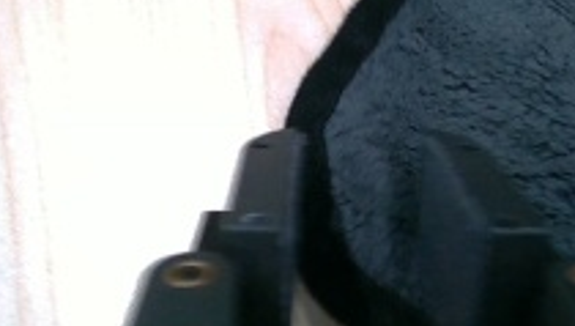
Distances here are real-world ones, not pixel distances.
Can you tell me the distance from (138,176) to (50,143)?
0.02 meters

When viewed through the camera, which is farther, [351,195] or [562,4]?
[562,4]

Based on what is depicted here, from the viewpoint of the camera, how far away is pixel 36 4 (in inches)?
5.65

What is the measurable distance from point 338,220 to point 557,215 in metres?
0.03

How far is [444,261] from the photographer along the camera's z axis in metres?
0.08

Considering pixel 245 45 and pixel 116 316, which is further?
pixel 245 45

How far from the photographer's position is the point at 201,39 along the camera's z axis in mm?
135

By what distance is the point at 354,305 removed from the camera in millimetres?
91

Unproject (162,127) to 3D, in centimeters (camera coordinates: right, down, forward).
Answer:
(-2.6, -0.8, 12.7)

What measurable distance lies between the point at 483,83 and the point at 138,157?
70 millimetres

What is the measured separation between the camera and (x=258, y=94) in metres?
0.13

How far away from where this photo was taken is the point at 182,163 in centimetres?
12.3

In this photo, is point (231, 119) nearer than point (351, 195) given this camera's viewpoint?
No

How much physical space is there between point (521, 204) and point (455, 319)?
0.057 ft

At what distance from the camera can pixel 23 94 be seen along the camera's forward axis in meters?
0.13

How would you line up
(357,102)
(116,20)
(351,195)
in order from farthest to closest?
(116,20)
(357,102)
(351,195)

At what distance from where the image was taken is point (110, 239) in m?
0.12

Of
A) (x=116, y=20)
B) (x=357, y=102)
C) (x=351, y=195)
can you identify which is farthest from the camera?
(x=116, y=20)

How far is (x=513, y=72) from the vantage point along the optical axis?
0.10 meters

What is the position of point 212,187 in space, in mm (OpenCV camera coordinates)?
(-15, 5, 121)

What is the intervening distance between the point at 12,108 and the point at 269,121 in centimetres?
5.8

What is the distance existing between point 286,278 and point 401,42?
0.08 meters

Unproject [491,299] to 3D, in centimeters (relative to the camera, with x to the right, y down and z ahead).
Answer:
(2.4, 1.6, 7.1)
